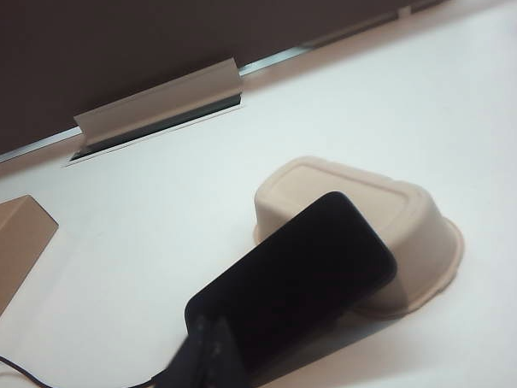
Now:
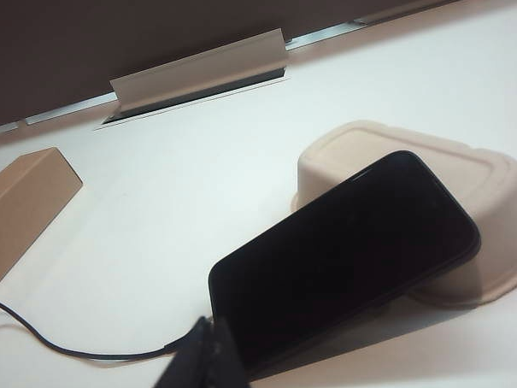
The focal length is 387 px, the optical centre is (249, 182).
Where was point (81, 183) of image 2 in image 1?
[56, 225]
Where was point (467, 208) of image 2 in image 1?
[386, 239]
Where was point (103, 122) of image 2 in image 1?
[71, 159]
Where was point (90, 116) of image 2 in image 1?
[56, 152]
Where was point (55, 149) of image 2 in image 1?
[29, 196]
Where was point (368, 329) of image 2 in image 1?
[321, 343]
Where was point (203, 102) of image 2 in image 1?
[167, 133]
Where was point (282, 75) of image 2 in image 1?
[239, 102]
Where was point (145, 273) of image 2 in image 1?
[128, 312]
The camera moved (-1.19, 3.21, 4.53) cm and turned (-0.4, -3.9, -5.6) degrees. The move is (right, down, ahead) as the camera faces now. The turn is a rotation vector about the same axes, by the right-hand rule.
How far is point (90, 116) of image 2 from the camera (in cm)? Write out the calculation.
Match in image 1: (56, 152)
Lens distortion: small
With the camera's turn undone = (56, 152) rotated by (0.4, 3.9, 5.6) degrees = (92, 133)
Shift in y = 133 - 116 = 17 px
Pixels from centre = 133 - 182 = -49 px
Depth = (focal length * move down - pixels from centre * move ahead) / shift = (387 * 3.21 - (-49) * 4.53) / 17 = (1242.27 - (-221.97)) / 17 = 1464.24 / 17 = 86.1 cm
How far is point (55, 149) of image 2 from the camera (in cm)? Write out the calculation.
Match in image 1: (29, 196)
Lens distortion: small
With the camera's turn undone = (29, 196) rotated by (0.4, 3.9, 5.6) degrees = (62, 173)
Shift in y = 173 - 149 = 24 px
Pixels from centre = 173 - 182 = -9 px
Depth = (focal length * move down - pixels from centre * move ahead) / shift = (387 * 3.21 - (-9) * 4.53) / 24 = (1242.27 - (-40.77)) / 24 = 1283.04 / 24 = 53.5 cm
